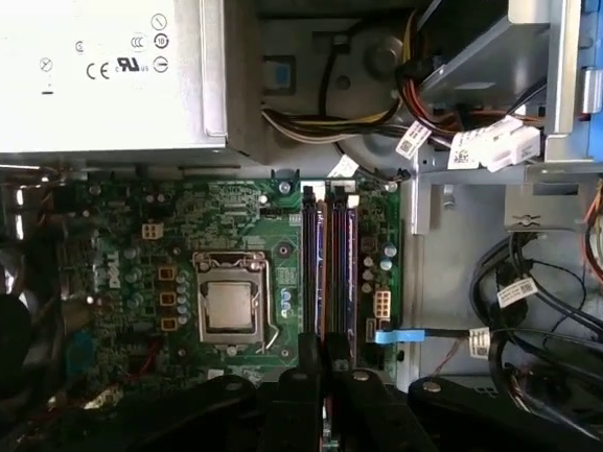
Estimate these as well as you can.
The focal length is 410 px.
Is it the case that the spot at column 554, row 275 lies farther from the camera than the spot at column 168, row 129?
yes

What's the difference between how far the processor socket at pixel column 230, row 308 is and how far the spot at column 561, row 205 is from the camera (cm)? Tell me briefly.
I'd say 4 cm.

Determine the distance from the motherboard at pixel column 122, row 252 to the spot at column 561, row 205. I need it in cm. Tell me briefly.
roughly 28 cm

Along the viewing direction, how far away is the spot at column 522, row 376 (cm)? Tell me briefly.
The spot at column 522, row 376 sits about 28 cm away.

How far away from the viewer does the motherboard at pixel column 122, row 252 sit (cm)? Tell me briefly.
It's about 29 cm away.

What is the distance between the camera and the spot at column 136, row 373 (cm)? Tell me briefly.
The camera is 30 cm from the spot at column 136, row 373.

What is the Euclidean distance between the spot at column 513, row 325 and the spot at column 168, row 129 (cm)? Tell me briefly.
That's roughly 25 cm.

